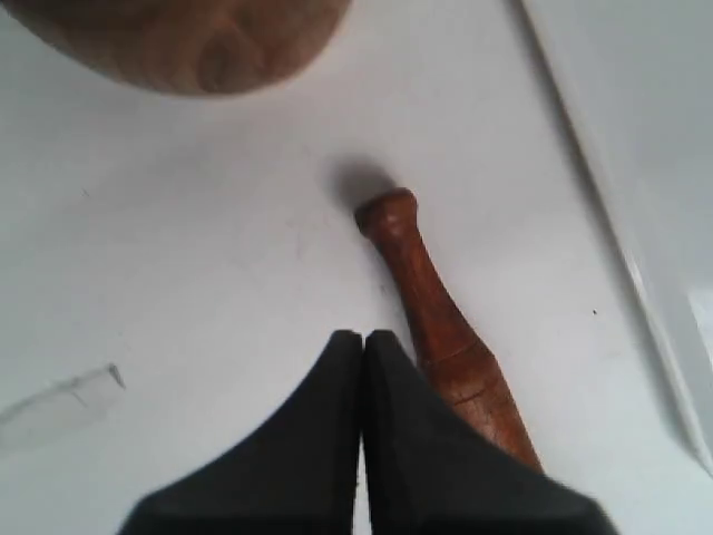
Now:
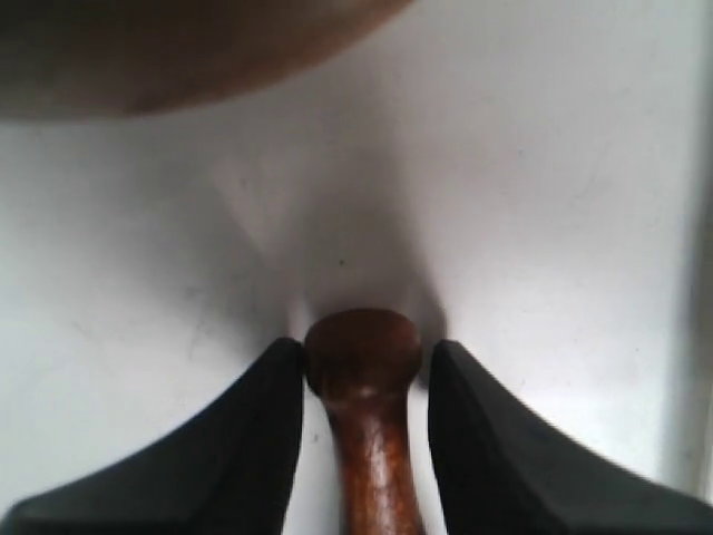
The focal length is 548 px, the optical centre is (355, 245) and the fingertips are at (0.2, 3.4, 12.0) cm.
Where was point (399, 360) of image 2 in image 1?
[405, 205]
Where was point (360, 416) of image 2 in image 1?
[392, 231]
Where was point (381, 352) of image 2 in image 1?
[393, 203]
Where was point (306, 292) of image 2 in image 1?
[347, 202]
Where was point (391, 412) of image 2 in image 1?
[409, 225]
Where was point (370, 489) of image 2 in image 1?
[411, 273]
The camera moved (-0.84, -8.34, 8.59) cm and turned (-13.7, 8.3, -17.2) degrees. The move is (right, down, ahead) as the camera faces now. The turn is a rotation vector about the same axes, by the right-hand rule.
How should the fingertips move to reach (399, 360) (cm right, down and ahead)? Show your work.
In image 1: (405, 205)
Lens distortion: small
Without the rotation = (405, 205) rotated by (13.7, -8.3, 17.2) degrees = (357, 76)
Shift in y = 76 − 360 = -284 px
Pixels from centre = 76 − 245 = -169 px
Depth = (focal length × move down − pixels from centre × move ahead) / shift = (548 × (-8.34) − (-169) × 8.59) / (-284) = (-4570.32 − (-1451.71)) / (-284) = -3118.61 / (-284) = 11.0 cm
Right of the camera = (x − centre x) × depth / focal length = (399 − 355) × 11.0 / 548 = 0.9 cm
Down from the camera = (y − centre y) × depth / focal length = (360 − 245) × 11.0 / 548 = 2.3 cm
From the fingertips = (right, down, depth) − fingertips = (0.9, 2.3, 11.0) − (0.2, 3.4, 12.0) = (0.7, -1.1, -1.0) cm
Would closing now pinch that exact spot? maybe
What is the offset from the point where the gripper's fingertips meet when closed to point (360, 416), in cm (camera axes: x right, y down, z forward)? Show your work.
In image 1: (392, 231)
Lens distortion: small
Without the rotation = (392, 231) rotated by (13.7, -8.3, 17.2) degrees = (336, 98)
Shift in y = 98 − 416 = -318 px
Pixels from centre = 98 − 245 = -147 px
Depth = (focal length × move down − pixels from centre × move ahead) / shift = (548 × (-8.34) − (-147) × 8.59) / (-318) = (-4570.32 − (-1262.73)) / (-318) = -3307.59 / (-318) = 10.4 cm
Right of the camera = (x − centre x) × depth / focal length = (360 − 355) × 10.4 / 548 = 0.1 cm
Down from the camera = (y − centre y) × depth / focal length = (416 − 245) × 10.4 / 548 = 3.2 cm
From the fingertips = (right, down, depth) − fingertips = (0.1, 3.2, 10.4) − (0.2, 3.4, 12.0) = (-0.1, -0.2, -1.6) cm
Would closing now pinch that exact spot? yes
